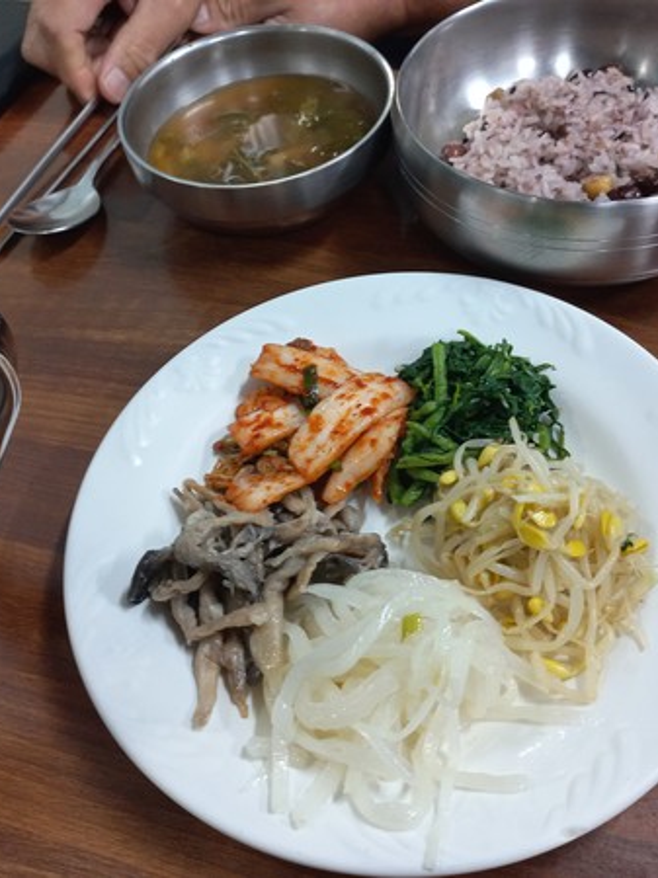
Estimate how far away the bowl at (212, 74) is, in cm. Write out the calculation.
Edges: (118, 122), (387, 122)
Real span: about 14.3 cm
Span in pixels = 387 - 118 = 269 px
Focal length: about 850 px
Distance from the camera = focal length * real span / span in pixels = 850 * 14.3 / 269 = 45.2 cm
